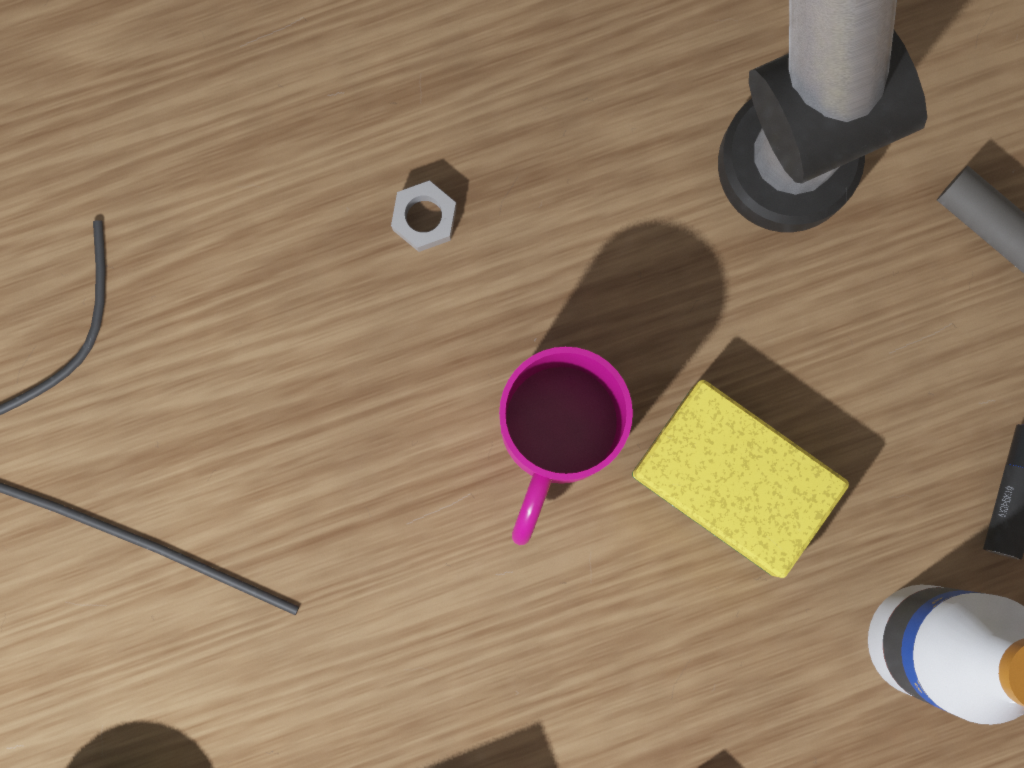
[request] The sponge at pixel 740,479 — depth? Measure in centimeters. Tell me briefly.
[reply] From the lens, the sponge at pixel 740,479 is about 98.3 centimeters away.
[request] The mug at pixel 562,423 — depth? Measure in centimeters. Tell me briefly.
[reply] From the lens, the mug at pixel 562,423 is about 101.8 centimeters away.
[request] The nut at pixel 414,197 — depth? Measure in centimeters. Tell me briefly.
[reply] From the lens, the nut at pixel 414,197 is about 101.4 centimeters away.
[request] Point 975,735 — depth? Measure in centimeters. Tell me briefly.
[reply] From the lens, point 975,735 is about 101.0 centimeters away.
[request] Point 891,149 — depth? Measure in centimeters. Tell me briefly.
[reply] From the lens, point 891,149 is about 103.3 centimeters away.
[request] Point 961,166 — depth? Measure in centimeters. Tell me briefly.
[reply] From the lens, point 961,166 is about 103.2 centimeters away.
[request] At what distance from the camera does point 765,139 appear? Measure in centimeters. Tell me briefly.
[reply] Seen from the camera, point 765,139 lies at a depth of 95.4 centimeters.
